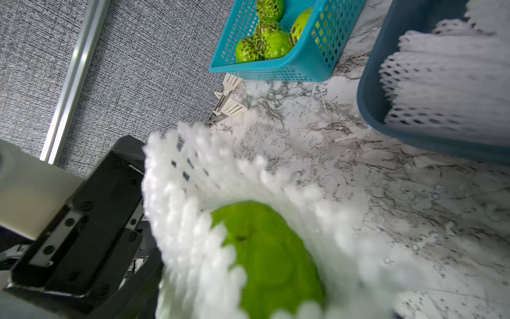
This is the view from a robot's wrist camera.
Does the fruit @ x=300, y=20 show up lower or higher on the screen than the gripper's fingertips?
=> higher
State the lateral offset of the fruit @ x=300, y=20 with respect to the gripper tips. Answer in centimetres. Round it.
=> 8 right
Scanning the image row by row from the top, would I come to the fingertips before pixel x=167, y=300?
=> yes
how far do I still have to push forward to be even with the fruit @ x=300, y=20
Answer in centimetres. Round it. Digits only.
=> 27
